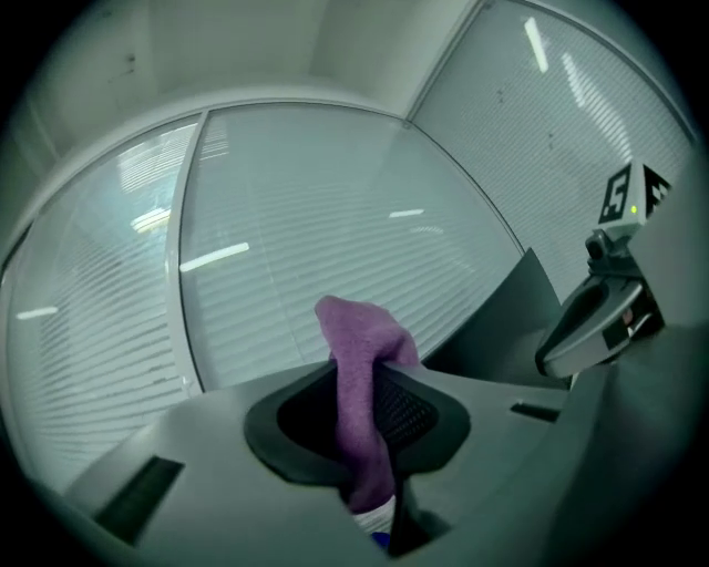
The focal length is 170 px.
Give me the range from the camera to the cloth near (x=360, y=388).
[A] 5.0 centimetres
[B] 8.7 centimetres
B
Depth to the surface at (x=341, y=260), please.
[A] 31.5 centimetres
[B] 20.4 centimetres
A
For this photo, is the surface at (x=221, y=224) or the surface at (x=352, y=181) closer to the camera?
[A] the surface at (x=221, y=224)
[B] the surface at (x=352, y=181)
A
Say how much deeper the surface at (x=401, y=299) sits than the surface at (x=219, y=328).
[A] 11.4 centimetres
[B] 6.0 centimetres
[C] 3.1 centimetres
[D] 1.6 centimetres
A
